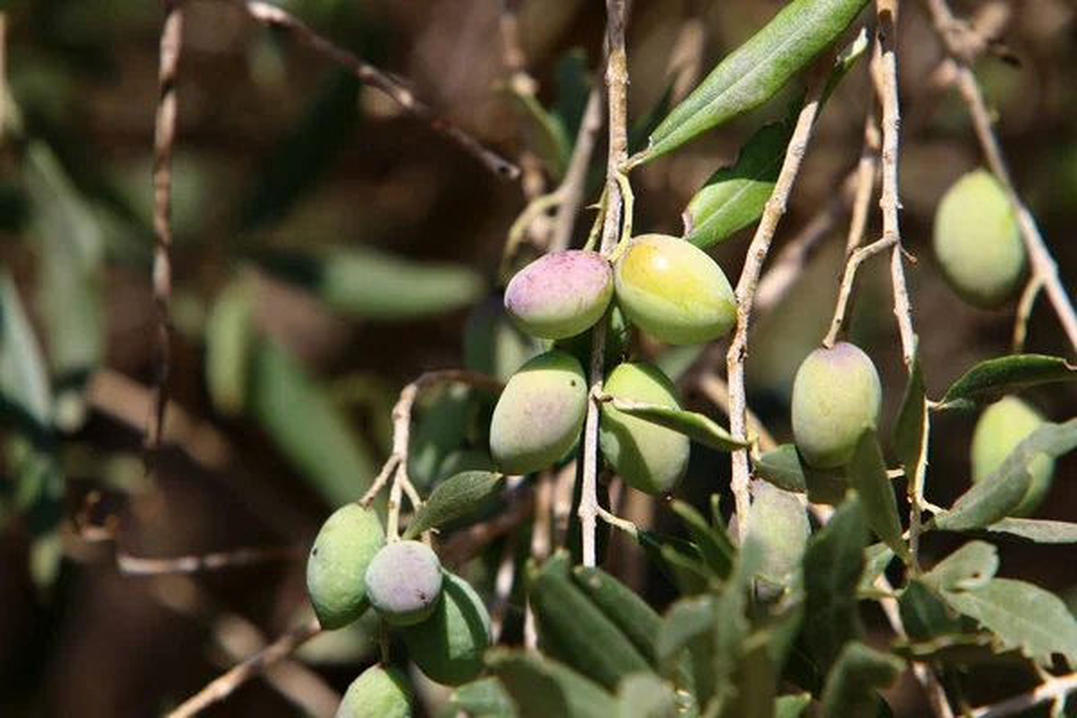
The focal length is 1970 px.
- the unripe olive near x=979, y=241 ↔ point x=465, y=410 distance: 9 cm
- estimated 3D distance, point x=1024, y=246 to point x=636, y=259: 10 cm
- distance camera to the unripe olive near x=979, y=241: 31 cm
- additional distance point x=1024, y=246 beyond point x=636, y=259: 7 cm
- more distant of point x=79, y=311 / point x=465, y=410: point x=79, y=311
